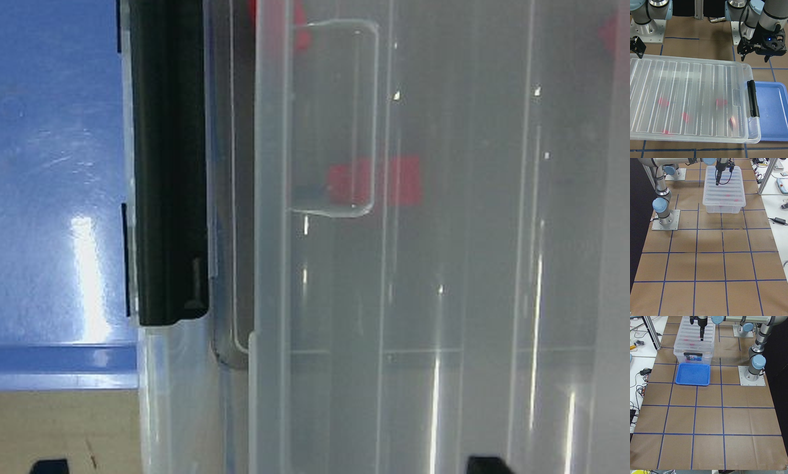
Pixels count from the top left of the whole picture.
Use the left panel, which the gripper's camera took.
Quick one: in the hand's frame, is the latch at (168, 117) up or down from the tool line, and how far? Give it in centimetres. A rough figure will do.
Up by 9 centimeters

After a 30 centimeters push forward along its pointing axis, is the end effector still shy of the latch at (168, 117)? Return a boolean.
False

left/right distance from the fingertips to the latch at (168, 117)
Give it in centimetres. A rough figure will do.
Left by 4 centimeters

